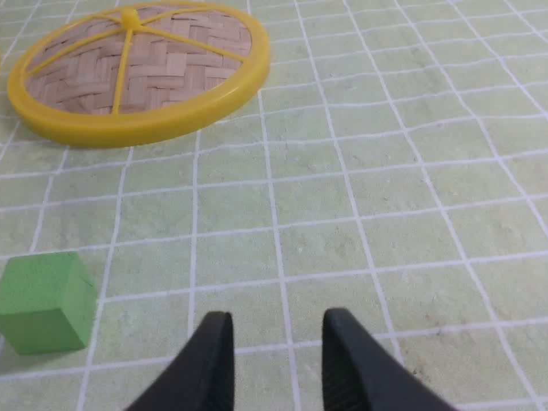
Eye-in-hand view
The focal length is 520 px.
Operator: Find the depth of point (501, 379). Report lengths in centimeters. A rough figure will do.
Robot: 23
Operator: What's the z-distance of point (487, 254) from the camera (centimeters)? A rough figure will do.
Robot: 28
Operator: Based on this photo, what's the distance between the green cube at (43, 302) and point (487, 254) (centimeters)? A rough figure will do.
Robot: 22
Operator: Find the depth of the green cube at (43, 302). Report lengths in centimeters. A rough figure will do.
Robot: 23
Operator: So how far away from us is point (12, 332) in this picture (centimeters)? A rough figure will do.
Robot: 24
Operator: From the camera's point of view, is point (290, 325) or point (49, 180) farther away?
Robot: point (49, 180)
Operator: How far away does point (536, 132) sit from the point where this was shot (centimeters)? A rough figure will do.
Robot: 35
